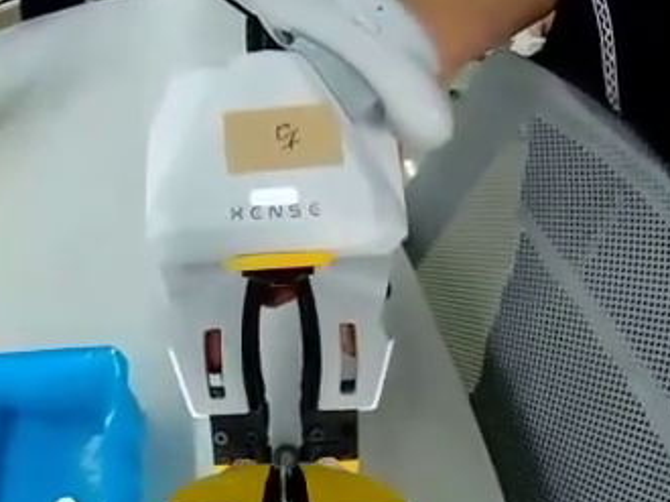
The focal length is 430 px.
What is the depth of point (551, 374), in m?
0.220
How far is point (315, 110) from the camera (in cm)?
8.9
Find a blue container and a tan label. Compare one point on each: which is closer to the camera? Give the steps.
Blue container: pixel (27, 498), depth ≈ 18.4 cm
Tan label: pixel (299, 137), depth ≈ 8.8 cm
Compare the depths: 8.8 < 18.4
Closer: tan label
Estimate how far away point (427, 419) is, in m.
0.221
